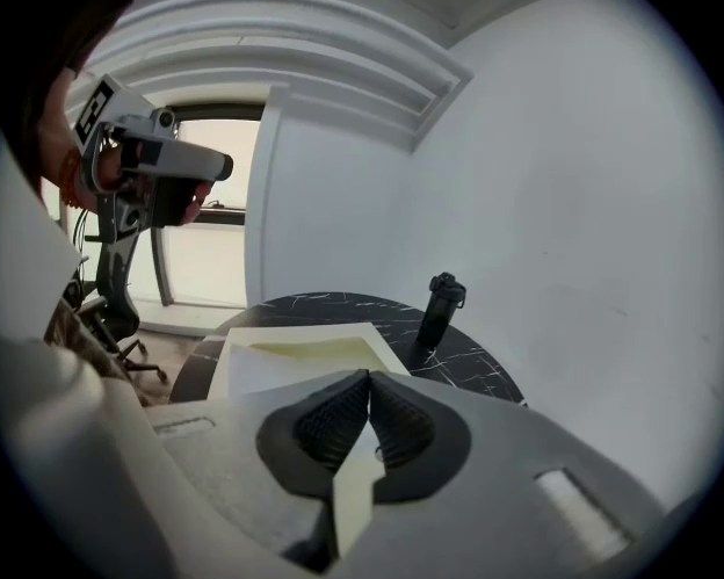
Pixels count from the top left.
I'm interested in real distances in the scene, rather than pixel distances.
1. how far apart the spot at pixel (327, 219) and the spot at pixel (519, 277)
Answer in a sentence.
From the spot at pixel (327, 219) to the spot at pixel (519, 277) it is 1.148 metres.
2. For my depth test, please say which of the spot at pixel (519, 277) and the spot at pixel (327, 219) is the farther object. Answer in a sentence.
Between the spot at pixel (327, 219) and the spot at pixel (519, 277), the one that lies farther from the camera is the spot at pixel (327, 219).
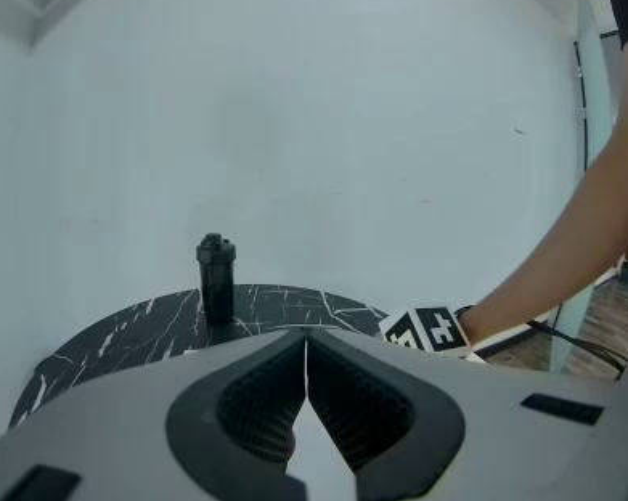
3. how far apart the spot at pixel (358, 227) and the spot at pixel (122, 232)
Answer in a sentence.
From the spot at pixel (358, 227) to the spot at pixel (122, 232) it is 0.902 metres.
